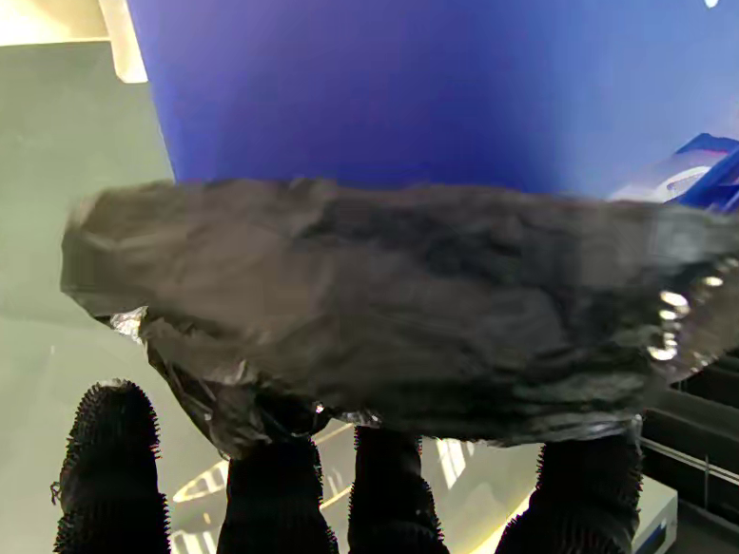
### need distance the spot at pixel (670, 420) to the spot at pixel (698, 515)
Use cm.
Around 49.7 cm

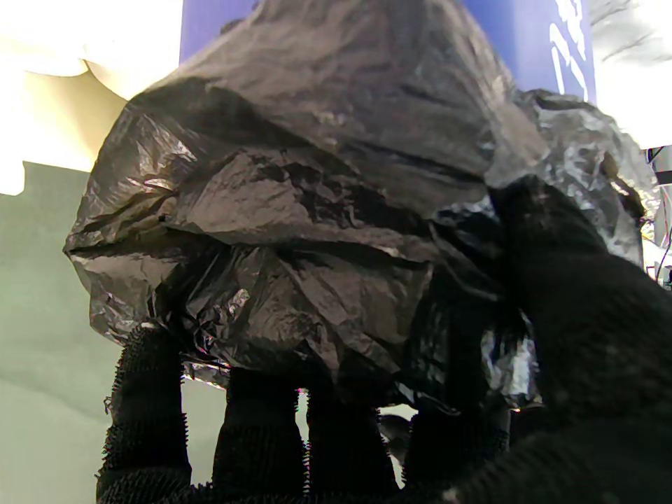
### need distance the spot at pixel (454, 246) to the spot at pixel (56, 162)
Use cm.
Around 53.9 cm

